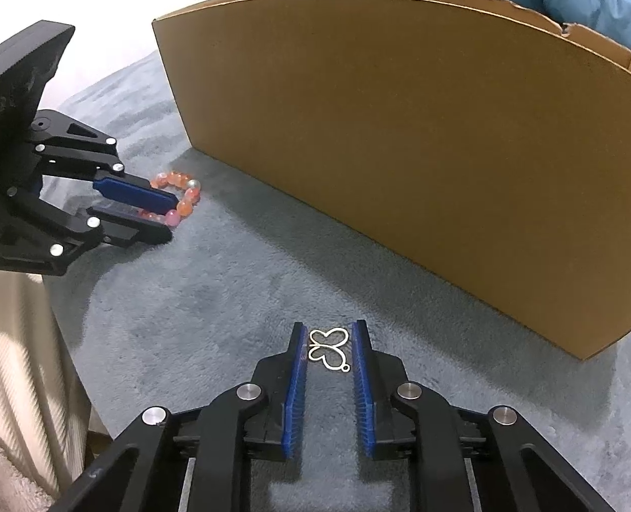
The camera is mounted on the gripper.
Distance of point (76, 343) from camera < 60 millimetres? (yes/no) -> No.
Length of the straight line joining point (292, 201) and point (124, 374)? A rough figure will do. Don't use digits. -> One hundred twenty-eight millimetres.
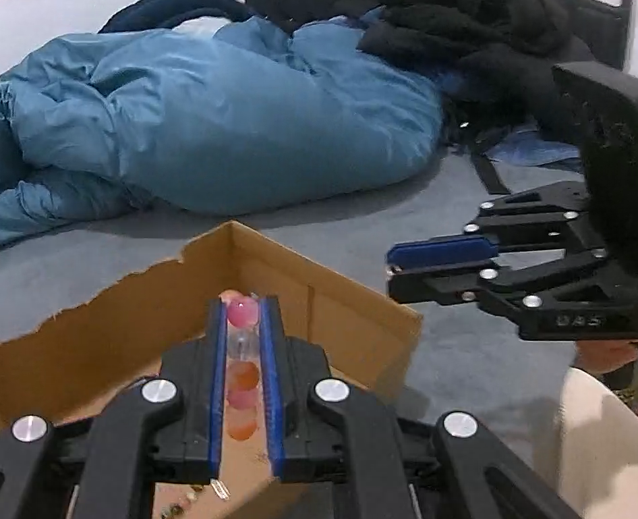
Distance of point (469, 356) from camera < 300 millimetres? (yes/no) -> No.
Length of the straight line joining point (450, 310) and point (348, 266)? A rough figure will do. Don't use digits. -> One hundred forty-eight millimetres.
